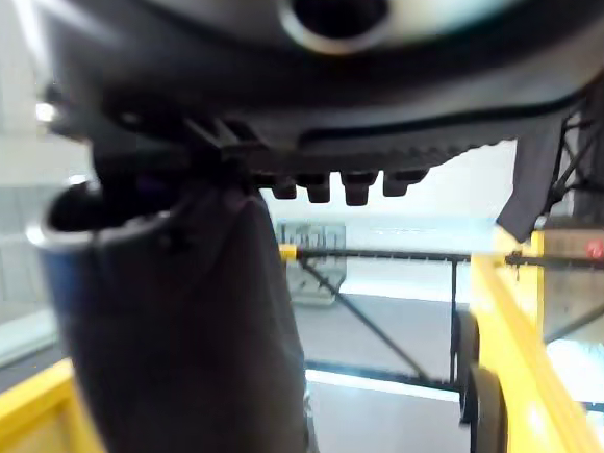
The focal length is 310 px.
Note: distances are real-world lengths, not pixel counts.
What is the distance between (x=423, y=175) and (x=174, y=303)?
0.074 meters

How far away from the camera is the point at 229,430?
63 mm

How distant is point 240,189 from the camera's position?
5.8 cm

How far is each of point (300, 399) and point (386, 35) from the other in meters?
0.074

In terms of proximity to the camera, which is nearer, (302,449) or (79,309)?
(79,309)

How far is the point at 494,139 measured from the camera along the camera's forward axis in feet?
0.207

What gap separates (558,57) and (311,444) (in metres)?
0.099

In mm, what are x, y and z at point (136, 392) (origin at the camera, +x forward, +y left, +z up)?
(52, 27, -27)

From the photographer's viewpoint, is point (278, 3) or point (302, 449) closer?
point (278, 3)

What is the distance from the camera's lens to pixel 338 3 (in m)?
0.043

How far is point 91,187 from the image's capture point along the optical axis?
0.173ft

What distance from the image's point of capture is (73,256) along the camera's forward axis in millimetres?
44

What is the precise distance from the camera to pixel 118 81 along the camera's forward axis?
0.158ft

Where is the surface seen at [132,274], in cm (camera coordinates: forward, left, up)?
(4.6, 2.4, -0.7)

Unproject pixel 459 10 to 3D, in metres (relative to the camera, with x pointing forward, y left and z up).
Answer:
(0.044, -0.022, 0.031)

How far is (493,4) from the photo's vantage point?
0.043 meters

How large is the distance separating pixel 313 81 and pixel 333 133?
11mm

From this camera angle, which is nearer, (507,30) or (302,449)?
(507,30)

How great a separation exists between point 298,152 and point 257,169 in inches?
0.41

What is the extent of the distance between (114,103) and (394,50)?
44 mm

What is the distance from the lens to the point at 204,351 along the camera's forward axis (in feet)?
0.176
